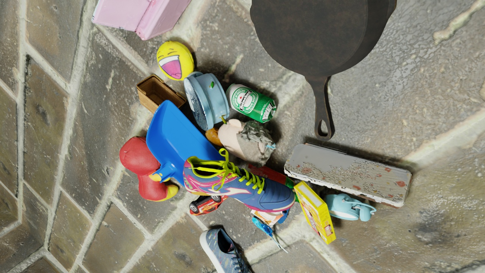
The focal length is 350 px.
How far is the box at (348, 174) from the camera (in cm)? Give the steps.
Edges: (288, 157), (408, 191)
True size ≈ 23.6 cm
Apparent size = √((408 - 288)² + (191 - 157)²) = 125 px
Depth = focal length × true size / apparent size = 350 × 23.6 / 125 = 66.1 cm
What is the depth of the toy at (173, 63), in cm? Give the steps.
Edges: (176, 41), (176, 80)
True size ≈ 8.7 cm
Apparent size = 80 - 41 = 39 px
Depth = focal length × true size / apparent size = 350 × 8.7 / 39 = 78.1 cm
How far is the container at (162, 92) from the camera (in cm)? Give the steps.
Edges: (144, 78), (180, 107)
True size ≈ 11.3 cm
Apparent size = √((180 - 144)² + (107 - 78)²) = 46 px
Depth = focal length × true size / apparent size = 350 × 11.3 / 46 = 86.0 cm
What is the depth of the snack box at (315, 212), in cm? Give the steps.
Edges: (302, 180), (328, 244)
True size ≈ 14.2 cm
Apparent size = √((328 - 302)² + (244 - 180)²) = 69 px
Depth = focal length × true size / apparent size = 350 × 14.2 / 69 = 72.0 cm
